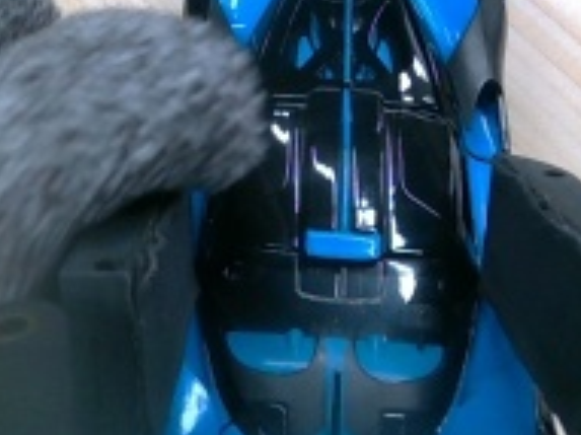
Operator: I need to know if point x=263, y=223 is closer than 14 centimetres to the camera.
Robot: Yes.
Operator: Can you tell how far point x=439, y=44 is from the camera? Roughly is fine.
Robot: 11 centimetres.
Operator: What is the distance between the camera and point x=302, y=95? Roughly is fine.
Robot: 10 centimetres.
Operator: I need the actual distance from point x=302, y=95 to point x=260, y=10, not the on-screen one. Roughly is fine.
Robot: 3 centimetres.
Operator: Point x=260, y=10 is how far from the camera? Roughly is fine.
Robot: 12 centimetres.
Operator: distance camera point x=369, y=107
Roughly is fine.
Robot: 10 centimetres.
